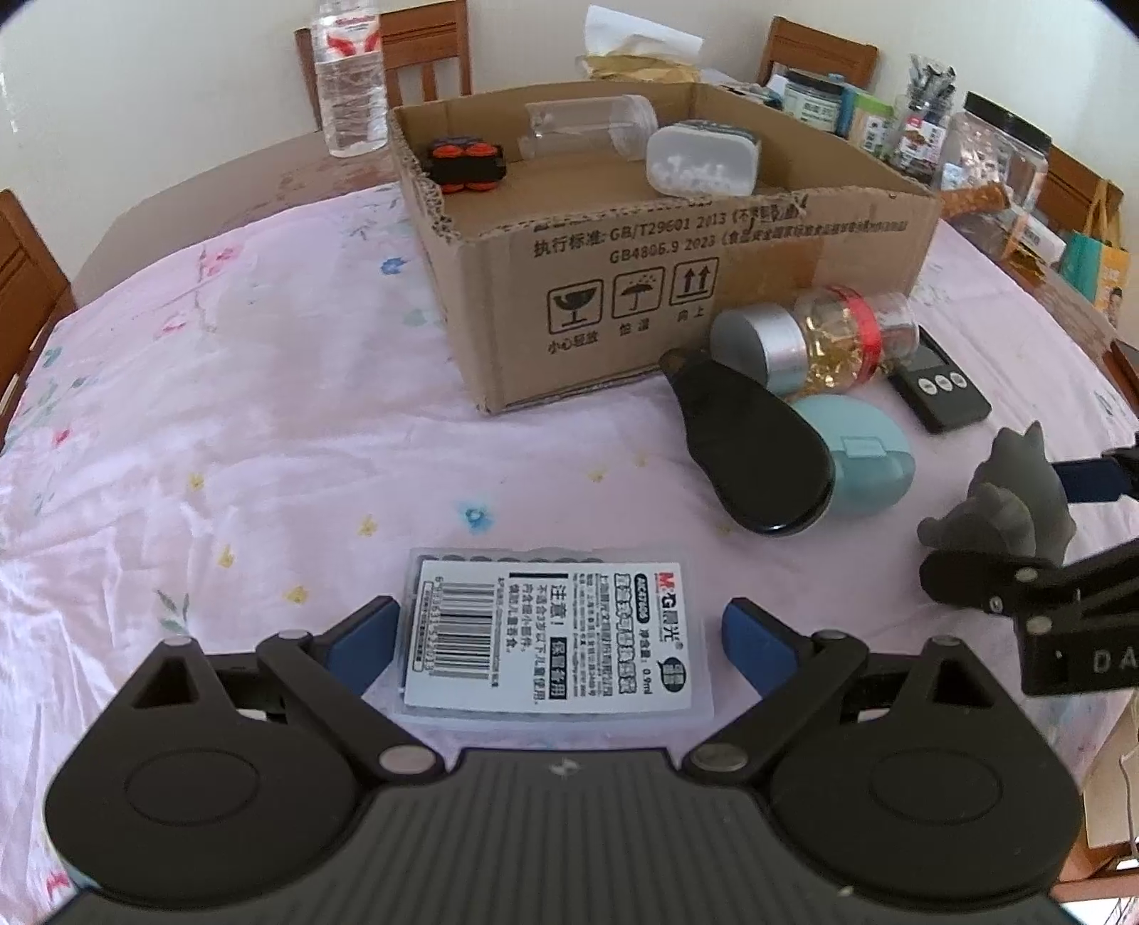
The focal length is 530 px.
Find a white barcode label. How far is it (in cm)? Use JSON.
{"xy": [552, 640], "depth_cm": 13.7}
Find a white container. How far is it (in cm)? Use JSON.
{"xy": [702, 161], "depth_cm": 26.0}
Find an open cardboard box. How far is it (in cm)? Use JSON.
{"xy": [683, 284], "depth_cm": 18.1}
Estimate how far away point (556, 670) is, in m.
0.13
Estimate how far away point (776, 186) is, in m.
0.31
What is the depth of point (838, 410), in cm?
17.5
